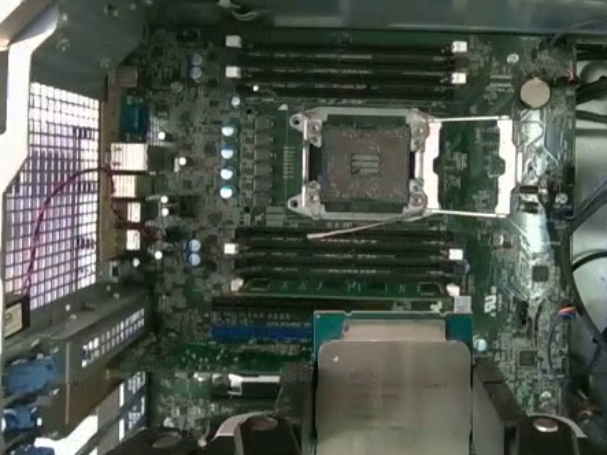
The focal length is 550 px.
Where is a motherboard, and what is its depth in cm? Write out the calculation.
Position in the image: (345, 170)
Edge pixels: (117, 232), (561, 217)
Apparent size = sqrt((561 - 117)**2 + (232 - 217)**2) = 444 px
Real size ~ 29.5 cm
Distance from the camera = focal length * real size / apparent size = 550 * 29.5 / 444 = 36.5 cm
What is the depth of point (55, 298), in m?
0.28
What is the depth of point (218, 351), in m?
0.34
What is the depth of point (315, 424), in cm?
15.0
